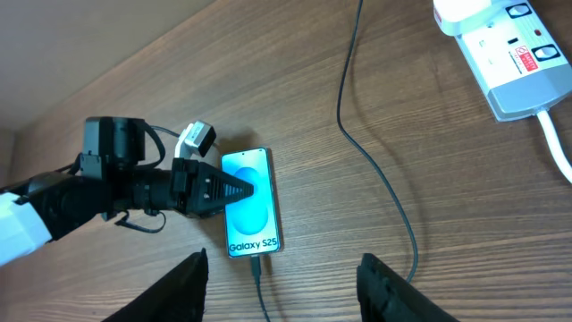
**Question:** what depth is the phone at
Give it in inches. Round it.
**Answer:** Maybe 15 inches.

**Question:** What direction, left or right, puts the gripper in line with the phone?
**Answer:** Left.

